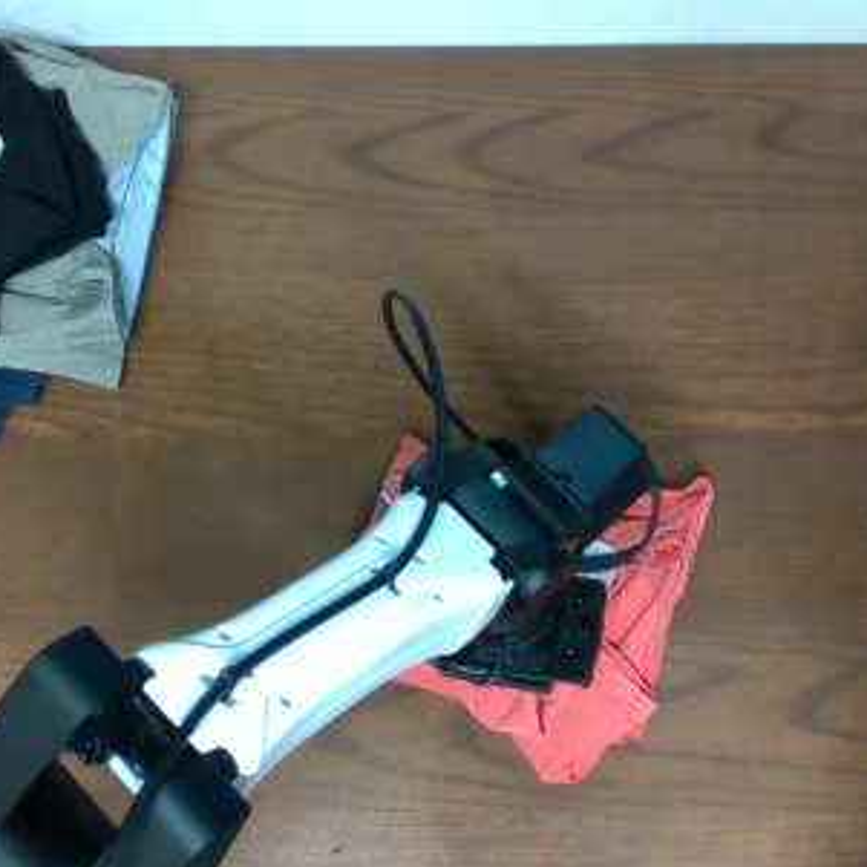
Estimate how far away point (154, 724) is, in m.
0.460
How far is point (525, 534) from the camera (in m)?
0.586
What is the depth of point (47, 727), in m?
0.450
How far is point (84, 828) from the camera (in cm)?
48.1
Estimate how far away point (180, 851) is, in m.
0.431
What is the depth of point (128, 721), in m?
0.472
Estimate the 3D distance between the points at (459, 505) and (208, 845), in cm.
20.9
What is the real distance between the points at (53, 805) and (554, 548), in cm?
24.1
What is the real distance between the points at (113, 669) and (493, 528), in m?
0.194
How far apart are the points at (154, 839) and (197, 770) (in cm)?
2.6
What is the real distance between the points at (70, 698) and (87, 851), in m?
0.065
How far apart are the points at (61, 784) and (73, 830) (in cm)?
2.1
